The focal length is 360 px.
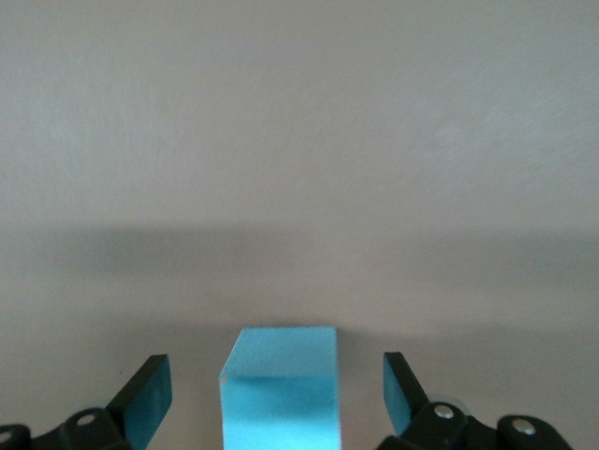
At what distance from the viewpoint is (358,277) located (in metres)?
0.221

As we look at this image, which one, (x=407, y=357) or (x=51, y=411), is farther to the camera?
(x=51, y=411)

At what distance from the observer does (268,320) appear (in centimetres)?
22.7

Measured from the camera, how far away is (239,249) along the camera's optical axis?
22.4cm

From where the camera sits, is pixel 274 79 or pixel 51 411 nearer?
pixel 274 79

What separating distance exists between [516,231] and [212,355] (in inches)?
7.93

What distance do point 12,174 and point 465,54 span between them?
0.934 ft

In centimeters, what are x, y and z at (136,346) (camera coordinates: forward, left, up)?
(23.5, 10.8, -7.8)

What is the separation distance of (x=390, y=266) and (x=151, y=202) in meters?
0.152

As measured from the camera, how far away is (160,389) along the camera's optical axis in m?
0.138

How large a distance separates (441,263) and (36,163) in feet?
0.849

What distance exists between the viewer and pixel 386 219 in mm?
216

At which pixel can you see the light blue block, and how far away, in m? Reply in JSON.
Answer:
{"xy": [279, 386], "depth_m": 0.165}

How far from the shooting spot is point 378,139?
0.211 m

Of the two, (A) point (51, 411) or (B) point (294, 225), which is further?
(A) point (51, 411)

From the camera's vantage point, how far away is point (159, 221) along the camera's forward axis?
22.5 centimetres

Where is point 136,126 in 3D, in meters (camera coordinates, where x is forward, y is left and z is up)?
(0.219, 0.101, 0.061)

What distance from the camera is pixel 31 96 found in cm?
22.1
